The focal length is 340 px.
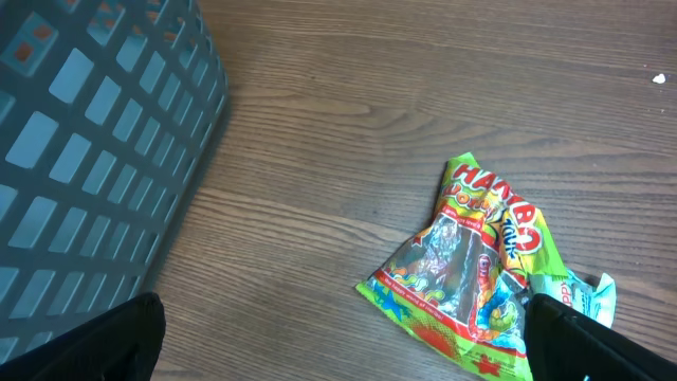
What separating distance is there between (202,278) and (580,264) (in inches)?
13.38

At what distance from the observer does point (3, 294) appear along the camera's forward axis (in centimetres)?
16.8

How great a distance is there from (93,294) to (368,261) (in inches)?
8.26

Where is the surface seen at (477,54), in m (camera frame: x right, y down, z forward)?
(0.148, -0.149, 0.370)

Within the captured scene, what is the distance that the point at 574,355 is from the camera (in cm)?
6.1

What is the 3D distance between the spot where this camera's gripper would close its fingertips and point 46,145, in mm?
172

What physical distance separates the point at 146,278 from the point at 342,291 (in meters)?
0.175

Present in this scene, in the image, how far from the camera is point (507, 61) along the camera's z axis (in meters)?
0.363

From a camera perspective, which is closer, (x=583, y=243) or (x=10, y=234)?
(x=10, y=234)

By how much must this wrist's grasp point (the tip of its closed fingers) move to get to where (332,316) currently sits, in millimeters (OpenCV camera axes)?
(-6, 76, 206)

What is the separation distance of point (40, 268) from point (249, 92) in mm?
257

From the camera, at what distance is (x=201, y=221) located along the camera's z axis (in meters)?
0.340

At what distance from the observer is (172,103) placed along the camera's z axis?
253 mm

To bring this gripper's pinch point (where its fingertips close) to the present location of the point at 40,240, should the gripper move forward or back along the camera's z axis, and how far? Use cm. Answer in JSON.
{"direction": "forward", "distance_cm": 8.4}

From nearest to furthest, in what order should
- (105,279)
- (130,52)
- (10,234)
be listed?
(10,234) → (130,52) → (105,279)

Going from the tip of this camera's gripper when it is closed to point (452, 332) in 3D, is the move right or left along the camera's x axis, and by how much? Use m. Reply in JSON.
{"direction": "right", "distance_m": 0.085}

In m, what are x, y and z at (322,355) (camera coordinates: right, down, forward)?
(-0.016, 0.140, 0.293)

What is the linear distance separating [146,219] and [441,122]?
28.2 centimetres

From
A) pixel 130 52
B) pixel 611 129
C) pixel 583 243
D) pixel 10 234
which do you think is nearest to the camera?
pixel 10 234

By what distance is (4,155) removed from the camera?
0.497 ft

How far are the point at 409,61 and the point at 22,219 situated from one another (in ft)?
1.143

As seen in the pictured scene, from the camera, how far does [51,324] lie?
0.660 ft

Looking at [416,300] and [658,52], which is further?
[658,52]

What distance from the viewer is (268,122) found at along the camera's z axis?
14.47 inches

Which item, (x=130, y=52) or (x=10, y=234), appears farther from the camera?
(x=130, y=52)

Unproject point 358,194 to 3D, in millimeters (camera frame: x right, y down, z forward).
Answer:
(17, 2, 334)

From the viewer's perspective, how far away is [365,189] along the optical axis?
0.334 m
